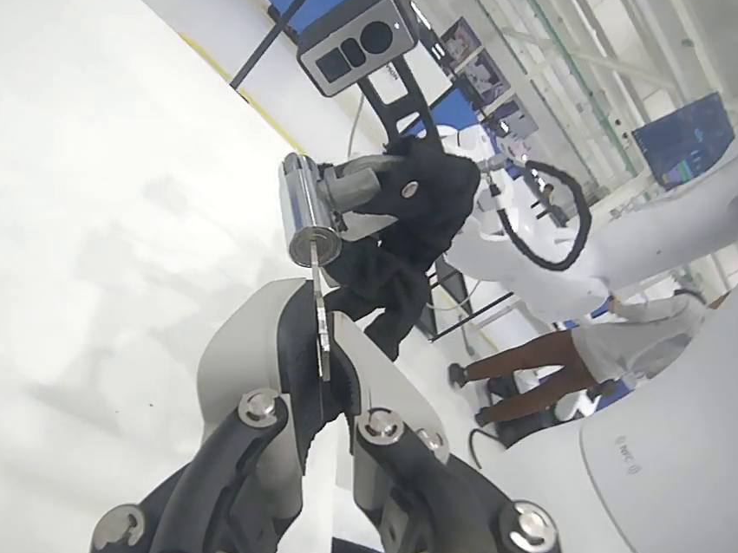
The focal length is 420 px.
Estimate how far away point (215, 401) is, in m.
0.105
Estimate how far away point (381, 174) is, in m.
0.145
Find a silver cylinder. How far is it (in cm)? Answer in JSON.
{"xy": [309, 217], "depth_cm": 13.4}
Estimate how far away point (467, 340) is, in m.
3.191
